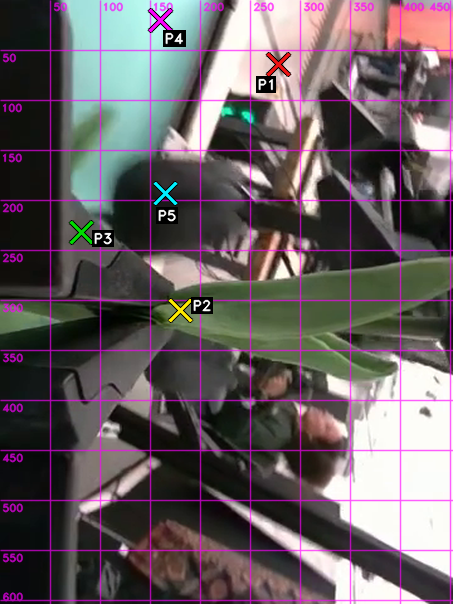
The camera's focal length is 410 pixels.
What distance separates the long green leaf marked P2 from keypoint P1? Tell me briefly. roughly 3.8 m
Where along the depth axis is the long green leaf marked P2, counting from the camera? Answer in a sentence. It's roughly 0.1 m from the lens.
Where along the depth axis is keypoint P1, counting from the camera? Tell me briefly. Roughly 3.3 m.
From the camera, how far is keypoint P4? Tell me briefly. 0.5 m.
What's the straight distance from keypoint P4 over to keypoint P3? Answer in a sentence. My estimate is 0.6 m.
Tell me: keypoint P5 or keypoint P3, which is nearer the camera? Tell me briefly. Keypoint P3, by the look of it.
